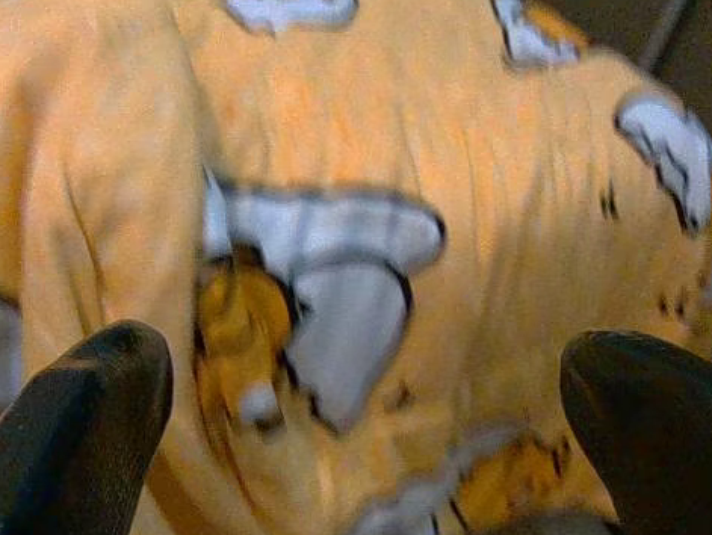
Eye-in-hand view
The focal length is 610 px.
The distance separating the surface at (402, 390) and the surface at (466, 511) is roughly 20.6 cm.
The distance from the camera to the surface at (157, 510) is 30.5 cm.
The vector from the surface at (157, 510) to the surface at (422, 318) has a length of 19.0 cm.
The estimated depth of the surface at (229, 384) from the camera is 29.9 cm.
The surface at (612, 268) sits 47.4 cm from the camera.
The photo places the surface at (422, 318) at a depth of 38.8 cm.
Looking at the surface at (631, 463) and the surface at (402, 390), the one further back is the surface at (402, 390).
The range from the camera to the surface at (466, 511) is 54.2 cm.
